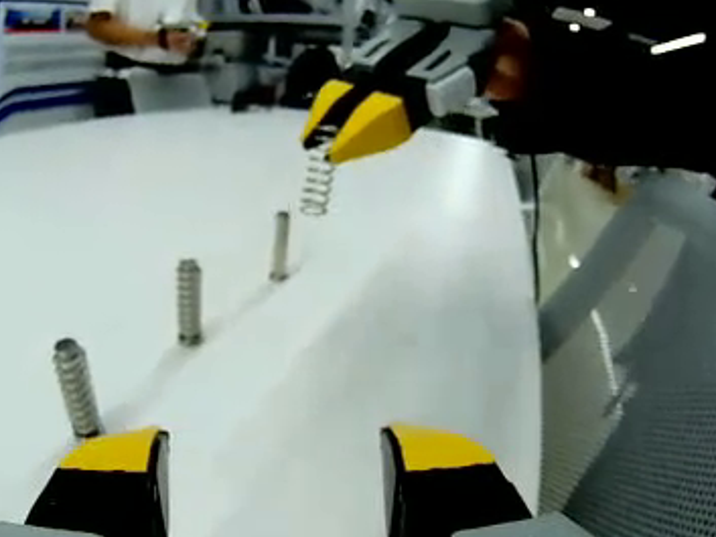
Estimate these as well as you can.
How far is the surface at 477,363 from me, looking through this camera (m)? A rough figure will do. 0.30 m.
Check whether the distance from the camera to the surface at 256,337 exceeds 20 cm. Yes.
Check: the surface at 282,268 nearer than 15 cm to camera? No.
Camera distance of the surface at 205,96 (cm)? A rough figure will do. 154 cm.
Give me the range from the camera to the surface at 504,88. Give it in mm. 302 mm.
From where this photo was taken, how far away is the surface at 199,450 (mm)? 189 mm.
